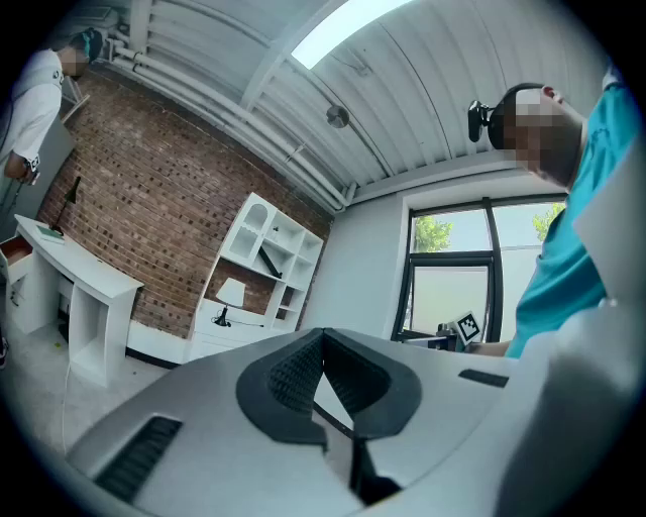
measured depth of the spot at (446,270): 136 cm
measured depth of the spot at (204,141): 119 cm
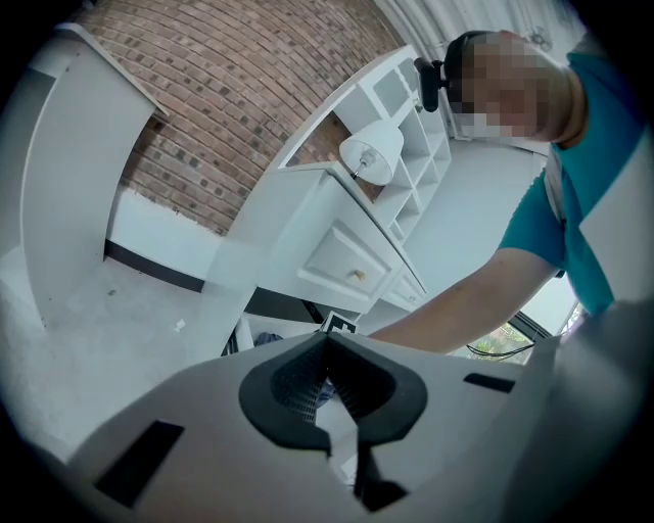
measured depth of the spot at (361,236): 31 cm
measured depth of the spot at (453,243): 111 cm
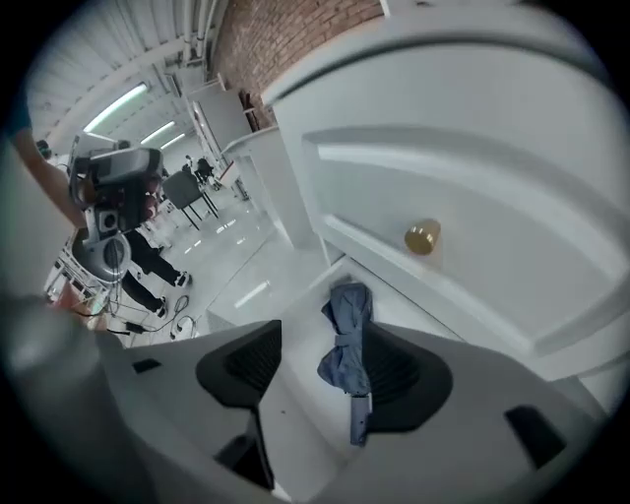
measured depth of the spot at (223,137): 140 cm
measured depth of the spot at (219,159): 154 cm
